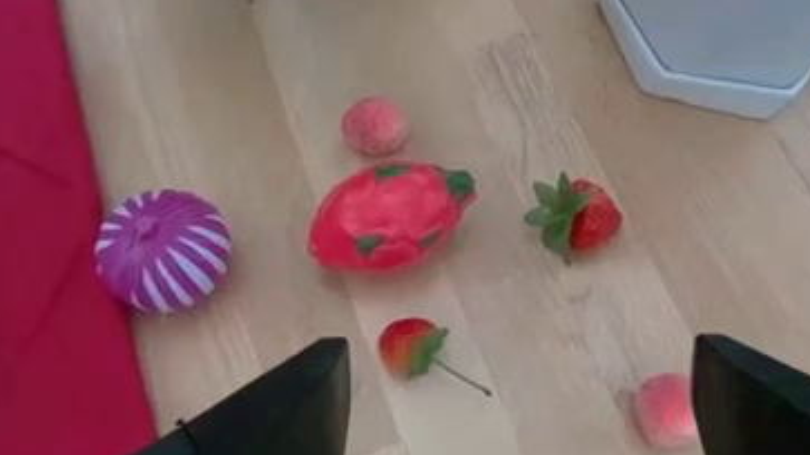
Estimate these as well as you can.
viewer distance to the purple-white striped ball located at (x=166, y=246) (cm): 29.8
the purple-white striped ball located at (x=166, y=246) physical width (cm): 5.4
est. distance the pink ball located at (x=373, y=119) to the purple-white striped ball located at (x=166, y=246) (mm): 113
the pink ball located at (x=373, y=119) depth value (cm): 34.9
